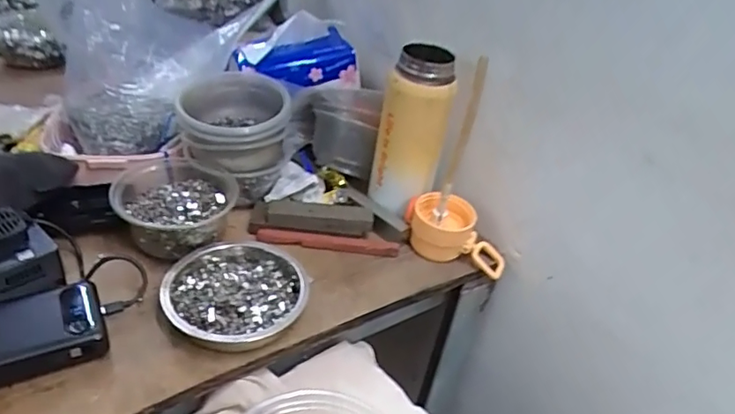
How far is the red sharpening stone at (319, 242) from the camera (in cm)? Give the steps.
Edge pixels: (257, 231), (400, 248)
True span ≈ 15.2 cm
Span in the image = sqrt((400 - 257)^2 + (248 - 231)^2) = 144 px
Focal length ≈ 560 px
Depth = focal length * true span / span in the image = 560 * 15.2 / 144 = 59.1 cm
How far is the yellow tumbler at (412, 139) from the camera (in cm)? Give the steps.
Edge pixels: (433, 44), (391, 211)
True span ≈ 18.0 cm
Span in the image = sqrt((433 - 391)^2 + (211 - 44)^2) = 172 px
Depth = focal length * true span / span in the image = 560 * 18.0 / 172 = 58.6 cm
